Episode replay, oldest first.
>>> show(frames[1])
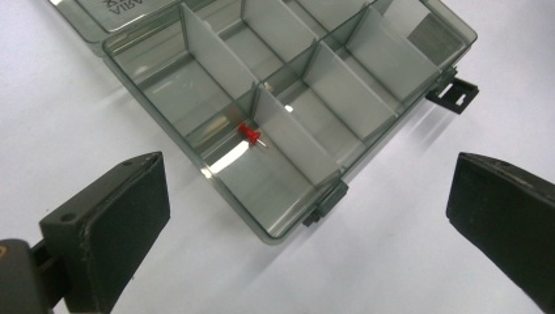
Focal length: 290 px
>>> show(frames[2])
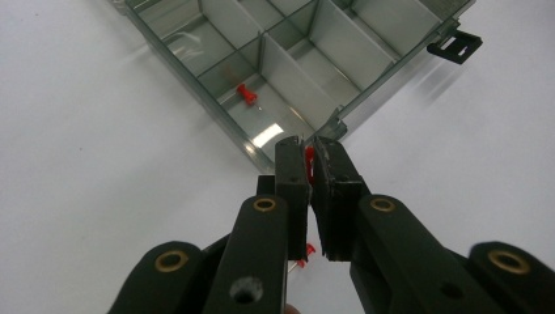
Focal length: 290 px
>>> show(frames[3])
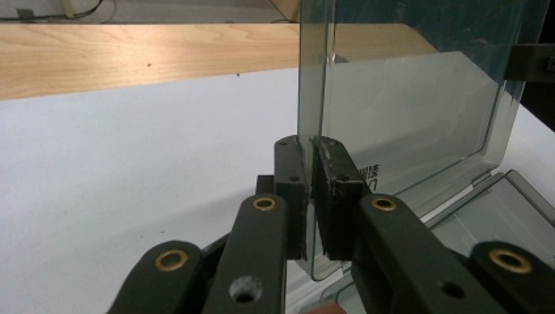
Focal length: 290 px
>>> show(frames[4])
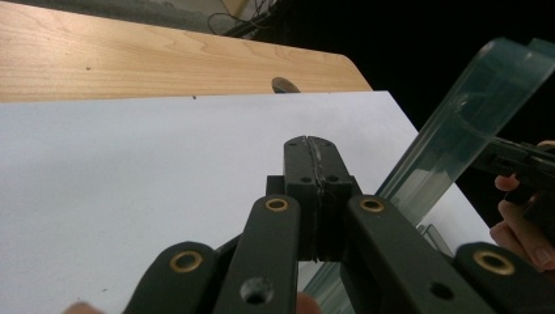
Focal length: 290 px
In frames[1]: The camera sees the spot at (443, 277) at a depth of 0.183 metres.
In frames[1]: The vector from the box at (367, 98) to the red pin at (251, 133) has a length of 0.074 metres.
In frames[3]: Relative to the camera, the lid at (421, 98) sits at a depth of 0.176 metres.
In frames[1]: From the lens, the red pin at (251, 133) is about 0.180 metres away.
